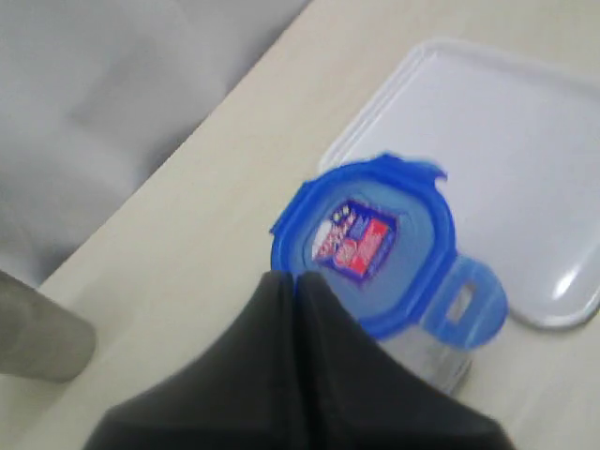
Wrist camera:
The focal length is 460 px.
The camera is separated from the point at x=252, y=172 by 52.2 centimetres.
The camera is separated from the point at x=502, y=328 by 32.9 centimetres.
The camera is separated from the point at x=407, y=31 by 52.4 centimetres.
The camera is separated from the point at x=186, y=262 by 49.7 centimetres.
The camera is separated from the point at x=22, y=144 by 48.8 centimetres.
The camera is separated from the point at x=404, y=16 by 53.8 centimetres.
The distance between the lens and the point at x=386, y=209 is 21.9 centimetres.
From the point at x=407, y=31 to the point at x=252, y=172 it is 23.7 centimetres.
